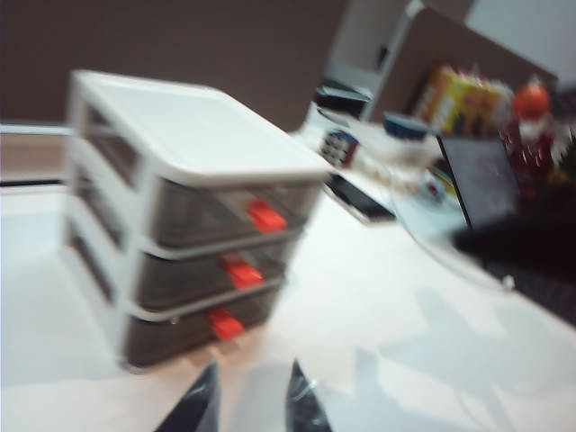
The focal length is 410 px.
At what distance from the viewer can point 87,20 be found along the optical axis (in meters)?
0.497

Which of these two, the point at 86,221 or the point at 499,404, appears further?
the point at 499,404

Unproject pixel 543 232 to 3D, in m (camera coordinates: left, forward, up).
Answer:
(-0.140, 0.232, -0.009)

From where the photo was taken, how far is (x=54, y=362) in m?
0.273

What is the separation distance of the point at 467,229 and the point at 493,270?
40.7 centimetres

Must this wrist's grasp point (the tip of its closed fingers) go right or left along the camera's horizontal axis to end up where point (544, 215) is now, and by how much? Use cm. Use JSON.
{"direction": "right", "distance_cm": 14.8}

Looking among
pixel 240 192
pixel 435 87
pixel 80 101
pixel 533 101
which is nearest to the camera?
pixel 240 192

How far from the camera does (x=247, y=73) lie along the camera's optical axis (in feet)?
2.238

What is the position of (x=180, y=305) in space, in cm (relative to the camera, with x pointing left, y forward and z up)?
(7.7, 27.4, -5.9)

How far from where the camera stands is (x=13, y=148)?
502 millimetres

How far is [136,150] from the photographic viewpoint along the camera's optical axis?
0.241m

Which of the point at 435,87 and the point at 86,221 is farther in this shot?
the point at 435,87

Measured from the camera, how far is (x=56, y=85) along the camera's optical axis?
0.518 metres

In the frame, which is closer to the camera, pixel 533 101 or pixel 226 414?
pixel 226 414

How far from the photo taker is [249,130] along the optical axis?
1.046 ft

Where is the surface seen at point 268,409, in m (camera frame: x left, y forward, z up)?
(0.019, 0.291, -0.136)

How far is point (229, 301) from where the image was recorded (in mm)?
312

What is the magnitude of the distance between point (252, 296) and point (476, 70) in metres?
0.992

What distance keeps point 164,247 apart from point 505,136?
879mm

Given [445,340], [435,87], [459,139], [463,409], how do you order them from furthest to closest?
[435,87] > [459,139] > [445,340] > [463,409]

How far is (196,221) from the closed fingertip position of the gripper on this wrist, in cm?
16.0

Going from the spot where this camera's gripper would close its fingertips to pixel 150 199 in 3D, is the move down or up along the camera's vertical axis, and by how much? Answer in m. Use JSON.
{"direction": "up", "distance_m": 0.048}

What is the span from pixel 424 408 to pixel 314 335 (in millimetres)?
107

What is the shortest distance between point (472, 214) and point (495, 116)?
0.444m

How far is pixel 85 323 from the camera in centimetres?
30.9

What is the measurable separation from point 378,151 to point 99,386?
2.219 ft

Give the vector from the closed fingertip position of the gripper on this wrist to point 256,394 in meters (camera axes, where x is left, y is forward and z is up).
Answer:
(0.020, 0.203, -0.091)
